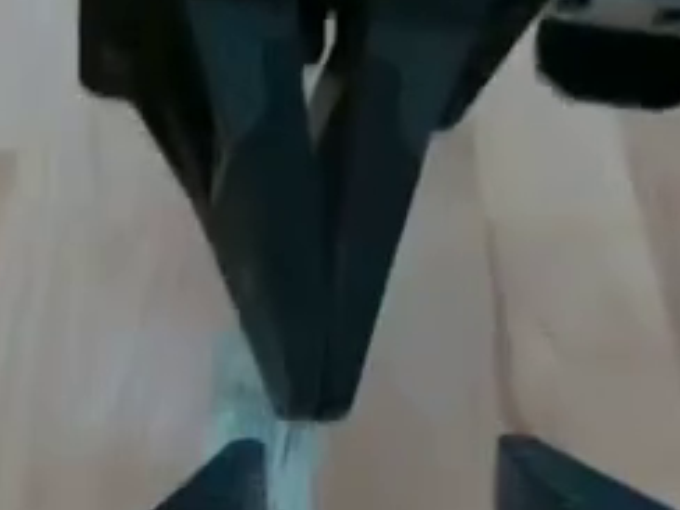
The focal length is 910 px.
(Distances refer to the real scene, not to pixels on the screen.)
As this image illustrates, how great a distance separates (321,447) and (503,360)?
5.4 centimetres

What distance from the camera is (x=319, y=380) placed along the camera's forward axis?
0.122 metres

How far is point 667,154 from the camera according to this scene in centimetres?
29.0

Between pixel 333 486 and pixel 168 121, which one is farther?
pixel 333 486

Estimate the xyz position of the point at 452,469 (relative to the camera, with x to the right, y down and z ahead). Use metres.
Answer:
(0.026, 0.051, 0.213)

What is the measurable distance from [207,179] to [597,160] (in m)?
0.174

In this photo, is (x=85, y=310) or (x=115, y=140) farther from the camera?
(x=115, y=140)

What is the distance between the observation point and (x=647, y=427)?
224 millimetres

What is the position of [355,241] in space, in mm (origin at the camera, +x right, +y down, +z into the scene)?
(2, -2, 128)

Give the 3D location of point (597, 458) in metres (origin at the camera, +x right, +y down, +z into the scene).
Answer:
(0.062, 0.049, 0.218)

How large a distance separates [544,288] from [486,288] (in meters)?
0.016

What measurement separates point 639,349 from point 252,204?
15.0 centimetres

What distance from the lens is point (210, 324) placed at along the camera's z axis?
236 mm

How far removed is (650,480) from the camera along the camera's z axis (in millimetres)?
215

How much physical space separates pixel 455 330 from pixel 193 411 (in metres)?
0.072

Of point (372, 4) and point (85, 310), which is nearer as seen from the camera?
point (372, 4)

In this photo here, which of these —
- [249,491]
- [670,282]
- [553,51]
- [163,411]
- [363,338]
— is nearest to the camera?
[249,491]

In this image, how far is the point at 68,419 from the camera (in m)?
0.214

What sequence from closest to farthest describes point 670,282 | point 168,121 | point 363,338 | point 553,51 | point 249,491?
1. point 249,491
2. point 363,338
3. point 168,121
4. point 553,51
5. point 670,282

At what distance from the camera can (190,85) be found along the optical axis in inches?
5.90

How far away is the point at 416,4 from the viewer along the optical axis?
0.449ft

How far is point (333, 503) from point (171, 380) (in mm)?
52

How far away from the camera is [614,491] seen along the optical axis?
0.089 metres
